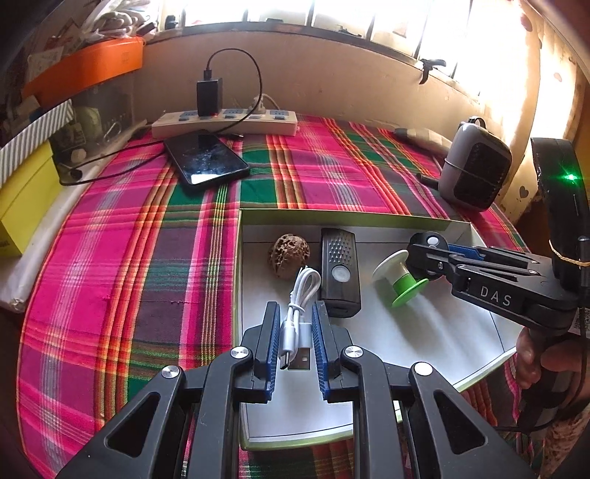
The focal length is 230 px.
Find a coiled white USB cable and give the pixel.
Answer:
(295, 316)

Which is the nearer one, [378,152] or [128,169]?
[128,169]

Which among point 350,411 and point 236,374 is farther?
point 350,411

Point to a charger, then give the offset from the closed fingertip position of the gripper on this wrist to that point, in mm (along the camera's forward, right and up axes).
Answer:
[210, 96], offset (159, -138, 286)

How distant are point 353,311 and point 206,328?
9.5cm

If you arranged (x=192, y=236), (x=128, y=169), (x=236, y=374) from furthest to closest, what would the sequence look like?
(x=128, y=169), (x=192, y=236), (x=236, y=374)

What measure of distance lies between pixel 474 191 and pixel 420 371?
326 mm

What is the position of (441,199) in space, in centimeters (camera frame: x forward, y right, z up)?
(29.0, 22.5, 7.8)

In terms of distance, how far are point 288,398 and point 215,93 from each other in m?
0.403

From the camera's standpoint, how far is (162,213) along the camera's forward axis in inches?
7.53

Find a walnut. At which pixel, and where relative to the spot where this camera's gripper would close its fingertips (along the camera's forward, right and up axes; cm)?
[288,255], offset (1.9, -0.4, 3.2)

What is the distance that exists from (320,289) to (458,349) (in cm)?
13.2

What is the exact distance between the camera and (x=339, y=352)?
0.079 metres

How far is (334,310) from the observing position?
0.453ft

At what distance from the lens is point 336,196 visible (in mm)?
240

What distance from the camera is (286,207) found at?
0.218 m

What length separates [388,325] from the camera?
0.488 feet

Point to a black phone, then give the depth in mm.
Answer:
[207,162], 240 mm

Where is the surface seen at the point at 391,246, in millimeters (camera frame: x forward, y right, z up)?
(200, 90, 4)

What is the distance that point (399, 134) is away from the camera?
436 millimetres

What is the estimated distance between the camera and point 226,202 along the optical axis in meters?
0.211
